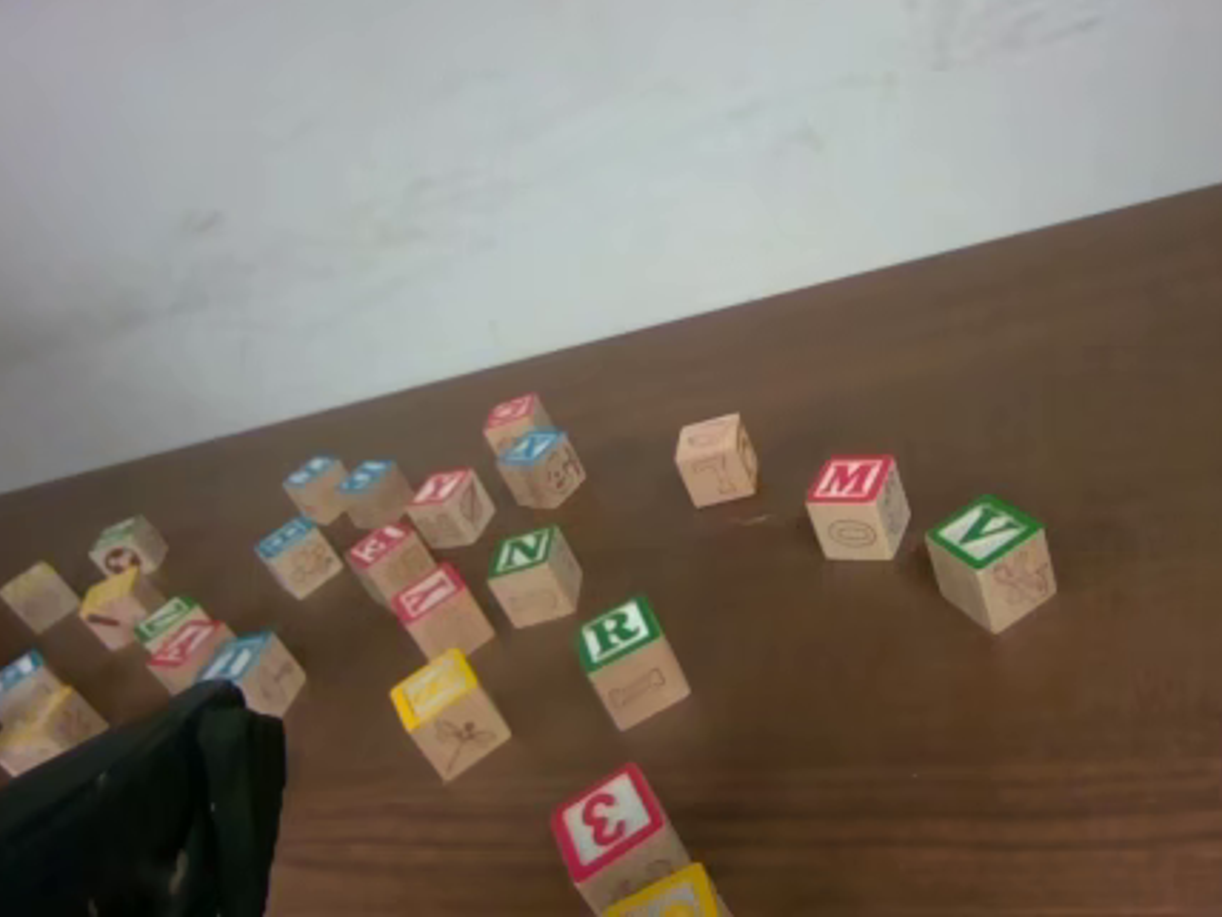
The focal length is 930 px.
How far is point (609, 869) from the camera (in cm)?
26.0
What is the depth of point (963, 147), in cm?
56.8
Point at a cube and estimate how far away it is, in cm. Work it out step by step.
Pixel: (852, 501)
Endpoints: (859, 458), (859, 558)
Size in pixels = 558 - 458 = 100 px
Physical size ≈ 4.0 cm
Depth = focal length * physical size / size in pixels = 930 * 4.0 / 100 = 37.2 cm
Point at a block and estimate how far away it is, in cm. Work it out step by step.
Pixel: (992, 564)
Endpoints: (957, 511), (1026, 609)
Size in pixels = sqrt((1026 - 957)^2 + (609 - 511)^2) = 120 px
Physical size ≈ 4.0 cm
Depth = focal length * physical size / size in pixels = 930 * 4.0 / 120 = 31.0 cm
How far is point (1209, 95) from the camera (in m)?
0.53
